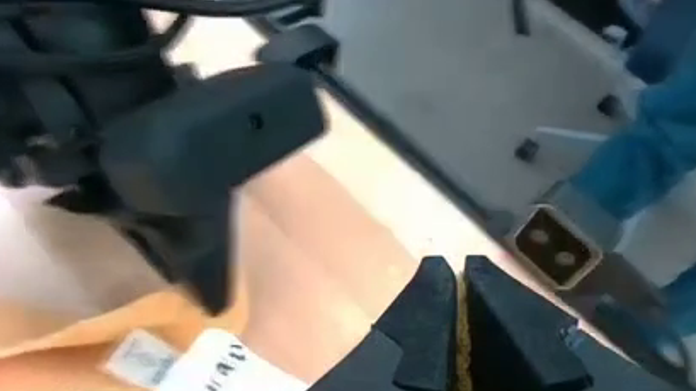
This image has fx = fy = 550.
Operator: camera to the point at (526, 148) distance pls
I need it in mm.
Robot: 1517 mm, roughly.
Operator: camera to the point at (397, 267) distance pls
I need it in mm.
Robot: 304 mm, roughly.
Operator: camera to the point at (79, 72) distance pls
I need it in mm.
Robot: 191 mm, roughly.
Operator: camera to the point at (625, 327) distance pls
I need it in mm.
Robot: 299 mm, roughly.
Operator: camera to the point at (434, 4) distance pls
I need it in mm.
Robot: 1877 mm, roughly.
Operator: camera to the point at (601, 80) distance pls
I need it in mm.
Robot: 1769 mm, roughly.
